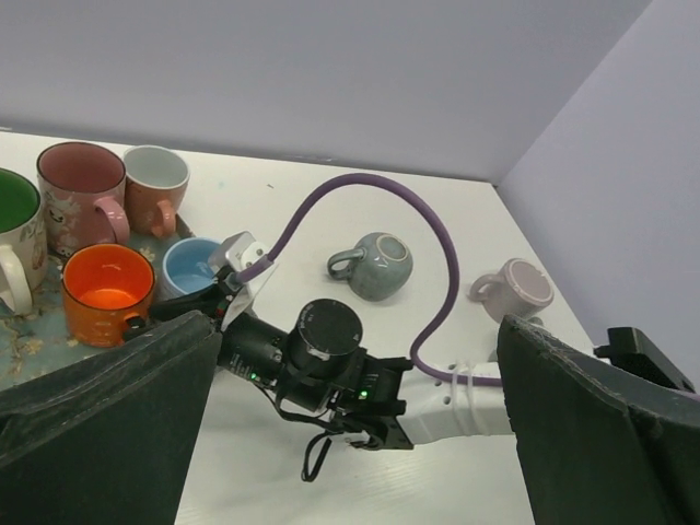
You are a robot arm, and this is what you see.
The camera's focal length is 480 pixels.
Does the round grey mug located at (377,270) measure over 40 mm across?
yes
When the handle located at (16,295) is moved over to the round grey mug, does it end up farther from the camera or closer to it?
farther
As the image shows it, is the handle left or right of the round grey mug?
left
